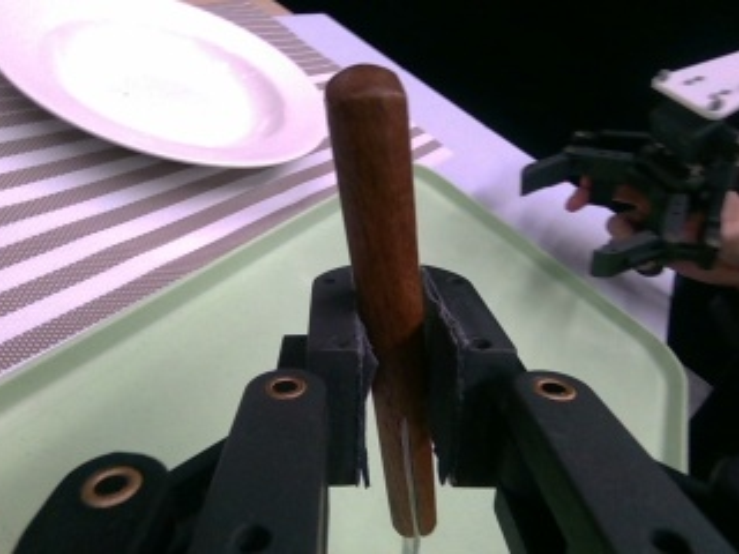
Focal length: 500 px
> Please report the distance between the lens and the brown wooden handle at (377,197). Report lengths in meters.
The camera is 0.076 meters from the brown wooden handle at (377,197).
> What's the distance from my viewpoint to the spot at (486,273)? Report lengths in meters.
0.369 meters from the camera.
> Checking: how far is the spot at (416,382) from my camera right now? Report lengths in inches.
3.7 inches from the camera.
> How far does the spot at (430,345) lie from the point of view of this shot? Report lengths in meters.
Depth: 0.093 meters.
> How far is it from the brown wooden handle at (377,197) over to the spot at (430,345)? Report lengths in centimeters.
Close to 3.2 centimeters.
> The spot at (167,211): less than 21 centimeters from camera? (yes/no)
no
